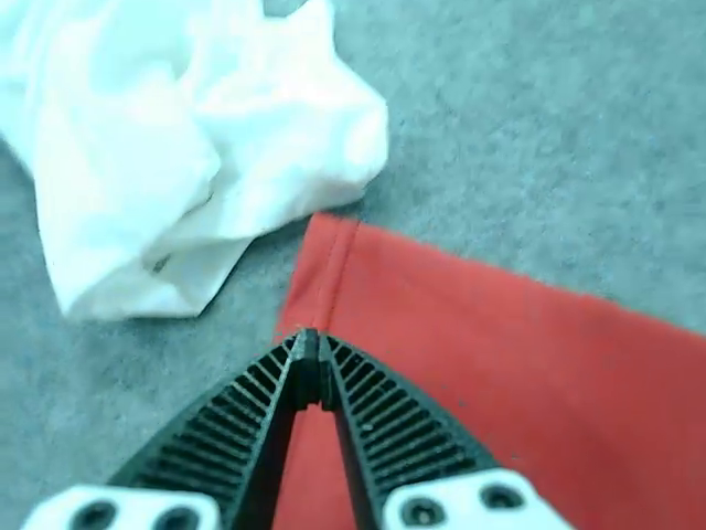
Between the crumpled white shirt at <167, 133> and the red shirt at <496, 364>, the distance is 14.4 cm.
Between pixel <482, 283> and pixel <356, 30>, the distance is 15.3 cm.
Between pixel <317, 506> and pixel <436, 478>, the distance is 10.2 cm.
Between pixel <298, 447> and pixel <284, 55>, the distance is 16.1 cm.
